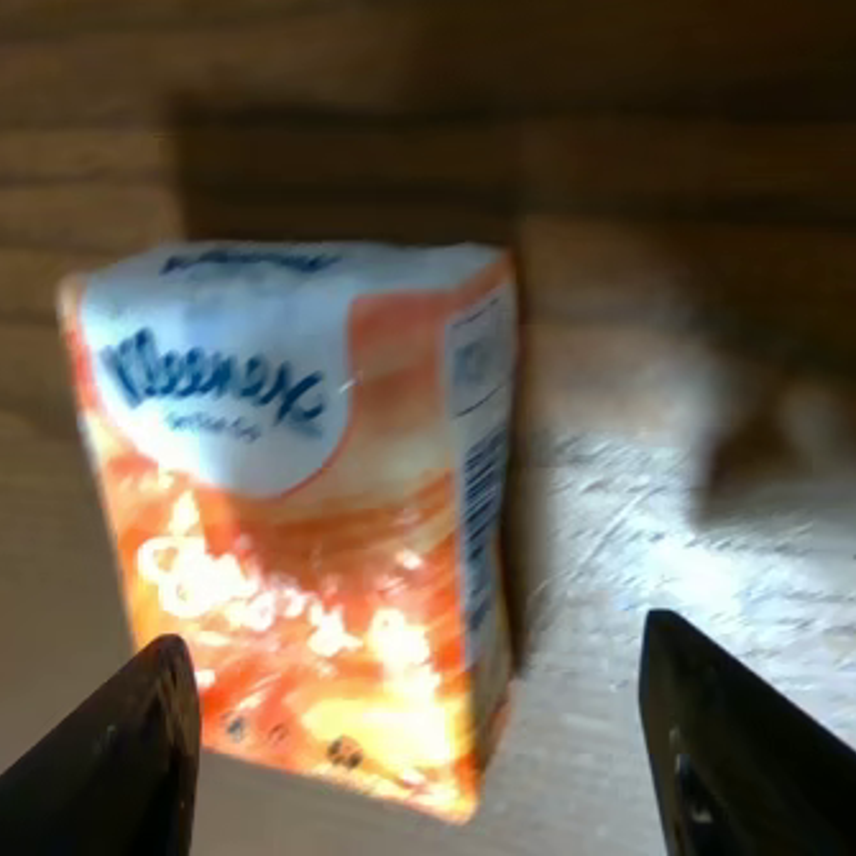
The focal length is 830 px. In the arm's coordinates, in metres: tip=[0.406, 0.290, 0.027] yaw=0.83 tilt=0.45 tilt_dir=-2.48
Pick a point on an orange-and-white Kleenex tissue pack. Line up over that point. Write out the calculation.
Orange-and-white Kleenex tissue pack: pixel (292, 369)
Going straight down, the gripper lands at: (415, 667)
Offset right in the image ≈ -0.013 m
Offset up in the image ≈ 0.037 m
Image right, in the arm's axes = (cos(yaw), sin(yaw)) = (cos(0.83), sin(0.83)) = (0.675, 0.738)
Image up, in the arm's axes = (-sin(yaw), cos(yaw)) = (-0.738, 0.675)
Move = offset right × image right + offset up × image up = -0.013 × (0.675, 0.738) + 0.037 × (-0.738, 0.675) = (-0.036, 0.015) m
Target = tip + move = (0.406, 0.290) + (-0.036, 0.015) = (0.370, 0.305) m
Distance to move = √((-0.036)² + 0.015²) = 0.039 m
Lined up before moving (within 0.02 m)? 0.039 ≥ 0.02, so no
